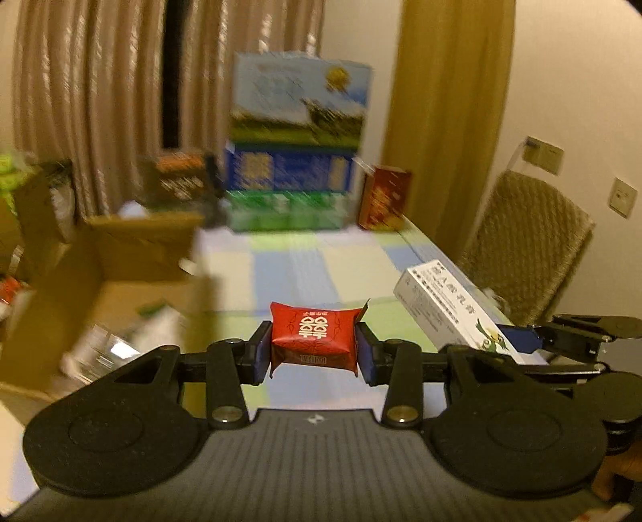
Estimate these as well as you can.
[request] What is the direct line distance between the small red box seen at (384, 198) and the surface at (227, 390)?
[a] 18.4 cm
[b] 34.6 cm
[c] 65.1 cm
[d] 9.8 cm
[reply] [c]
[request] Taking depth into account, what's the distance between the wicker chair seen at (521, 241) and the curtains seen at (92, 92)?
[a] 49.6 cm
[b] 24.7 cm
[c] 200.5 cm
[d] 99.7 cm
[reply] [c]
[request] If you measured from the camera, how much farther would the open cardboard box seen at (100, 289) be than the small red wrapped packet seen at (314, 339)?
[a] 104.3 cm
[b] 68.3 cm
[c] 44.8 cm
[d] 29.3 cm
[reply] [d]
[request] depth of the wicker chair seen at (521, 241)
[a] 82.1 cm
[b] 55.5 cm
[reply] [a]
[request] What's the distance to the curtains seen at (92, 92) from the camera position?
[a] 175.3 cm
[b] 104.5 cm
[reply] [b]
